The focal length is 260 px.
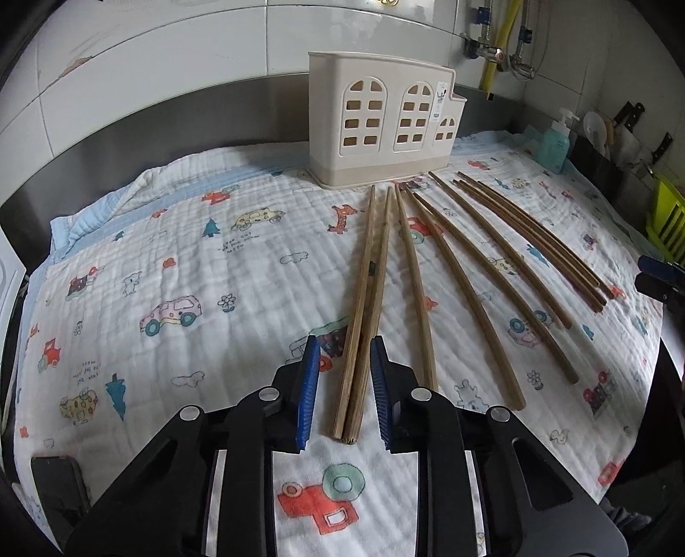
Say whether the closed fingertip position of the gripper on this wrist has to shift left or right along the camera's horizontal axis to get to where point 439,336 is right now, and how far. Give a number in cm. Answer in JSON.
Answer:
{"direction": "right", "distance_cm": 6.1}

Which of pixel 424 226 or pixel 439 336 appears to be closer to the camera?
pixel 439 336

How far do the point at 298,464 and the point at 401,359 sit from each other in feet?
0.27

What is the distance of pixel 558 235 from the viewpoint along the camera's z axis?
0.25 metres

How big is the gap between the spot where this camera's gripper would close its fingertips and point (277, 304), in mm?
60

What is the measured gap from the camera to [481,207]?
0.869 feet

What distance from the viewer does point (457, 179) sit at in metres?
0.31

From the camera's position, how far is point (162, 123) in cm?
21.8

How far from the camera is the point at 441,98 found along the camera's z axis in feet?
0.75

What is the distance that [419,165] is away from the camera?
0.955 ft

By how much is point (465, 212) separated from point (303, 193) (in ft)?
0.56

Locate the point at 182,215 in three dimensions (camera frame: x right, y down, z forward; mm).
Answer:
(-167, -63, 228)

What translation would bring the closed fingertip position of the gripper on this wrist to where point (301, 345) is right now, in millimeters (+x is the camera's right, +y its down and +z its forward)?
(-26, 5, 19)

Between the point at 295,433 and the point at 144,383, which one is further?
the point at 144,383

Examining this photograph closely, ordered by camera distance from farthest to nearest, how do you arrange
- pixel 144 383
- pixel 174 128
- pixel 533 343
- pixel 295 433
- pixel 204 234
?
pixel 174 128 → pixel 204 234 → pixel 533 343 → pixel 144 383 → pixel 295 433

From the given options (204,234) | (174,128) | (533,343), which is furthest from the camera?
(174,128)

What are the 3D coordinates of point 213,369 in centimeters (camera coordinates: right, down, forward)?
(-7.7, 5.4, 13.4)

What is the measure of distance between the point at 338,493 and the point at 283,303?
4.73 inches

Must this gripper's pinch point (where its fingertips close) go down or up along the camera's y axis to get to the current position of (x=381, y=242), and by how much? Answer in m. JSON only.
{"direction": "up", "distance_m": 0.062}

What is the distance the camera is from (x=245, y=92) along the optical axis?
9.69 inches

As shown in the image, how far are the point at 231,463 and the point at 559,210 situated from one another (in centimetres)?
46.0

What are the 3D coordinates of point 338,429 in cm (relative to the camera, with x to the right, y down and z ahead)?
(-0.3, 7.6, 11.7)

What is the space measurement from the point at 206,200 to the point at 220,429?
0.25 meters

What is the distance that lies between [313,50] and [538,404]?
44.8 centimetres

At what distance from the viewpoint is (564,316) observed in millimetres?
166

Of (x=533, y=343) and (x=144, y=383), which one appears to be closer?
(x=144, y=383)

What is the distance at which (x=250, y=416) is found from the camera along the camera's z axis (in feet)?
0.21
